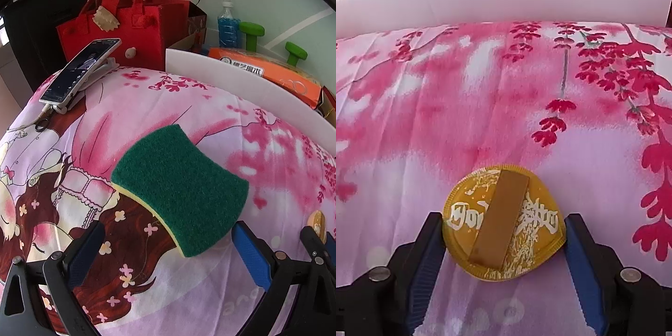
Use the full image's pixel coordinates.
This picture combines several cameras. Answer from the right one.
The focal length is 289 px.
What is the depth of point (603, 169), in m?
0.136
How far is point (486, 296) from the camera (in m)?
0.112
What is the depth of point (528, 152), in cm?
14.8
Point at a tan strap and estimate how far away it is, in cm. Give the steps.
Position in the image: (504, 223)
Edges: (484, 213), (516, 224)
Apparent size = √((516 − 484)² + (224 − 213)²) = 34 px
True size ≈ 1.3 cm
Distance from the camera = focal length × true size / apparent size = 289 × 1.3 / 34 = 11.0 cm
